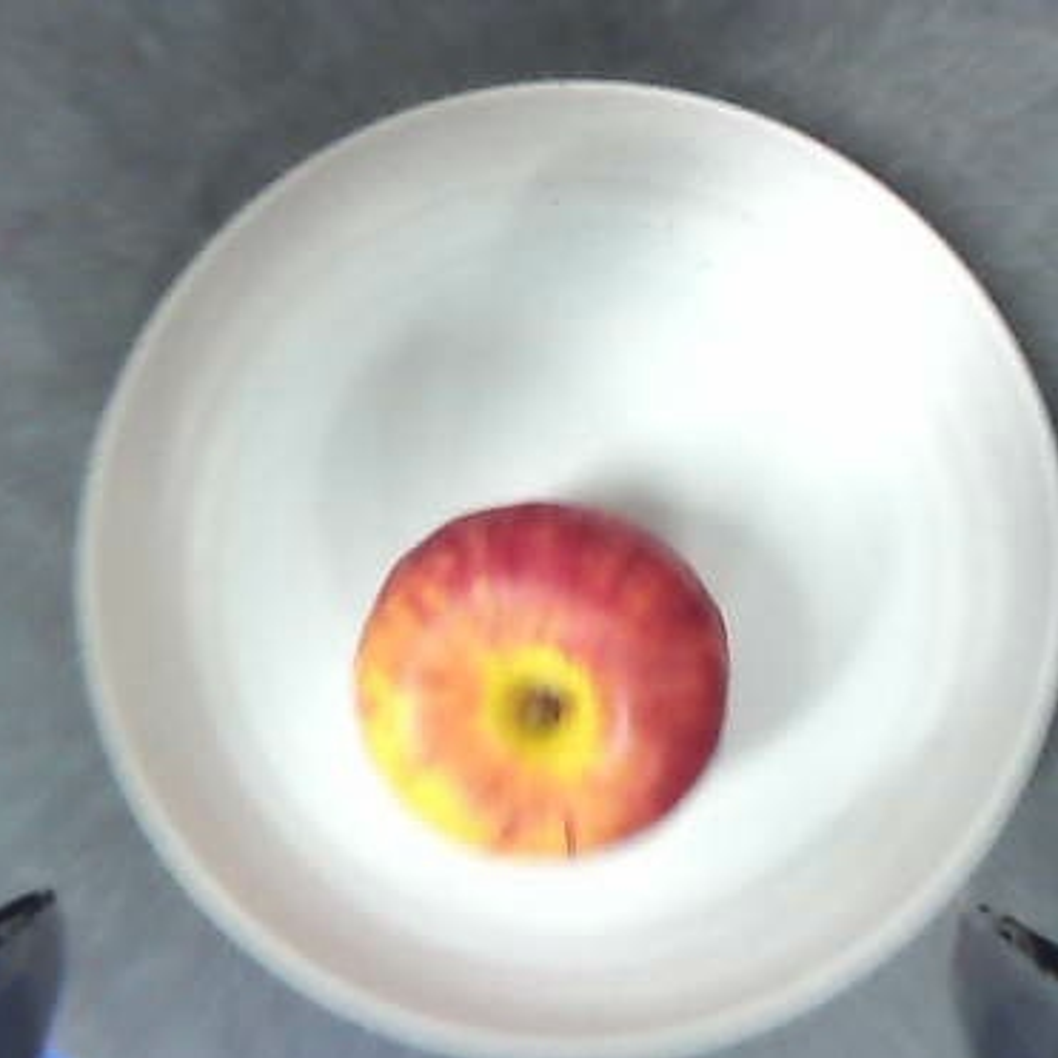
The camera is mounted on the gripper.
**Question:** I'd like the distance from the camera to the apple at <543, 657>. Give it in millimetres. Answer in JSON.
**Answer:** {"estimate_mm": 222}

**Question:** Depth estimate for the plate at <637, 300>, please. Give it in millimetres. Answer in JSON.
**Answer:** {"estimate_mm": 282}

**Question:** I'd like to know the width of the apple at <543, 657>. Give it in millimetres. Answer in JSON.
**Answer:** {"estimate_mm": 65}

